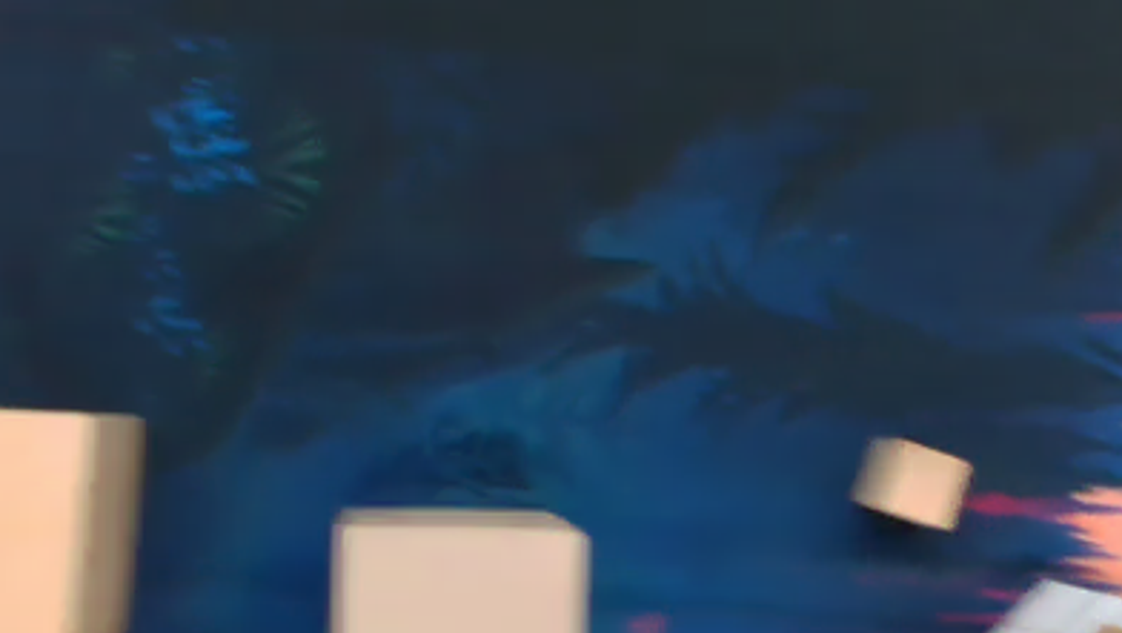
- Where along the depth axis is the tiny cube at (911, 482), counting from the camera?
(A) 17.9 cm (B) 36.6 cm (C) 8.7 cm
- B
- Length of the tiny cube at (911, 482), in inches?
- 1.1 in
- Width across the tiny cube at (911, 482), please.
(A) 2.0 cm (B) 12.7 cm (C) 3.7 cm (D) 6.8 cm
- A
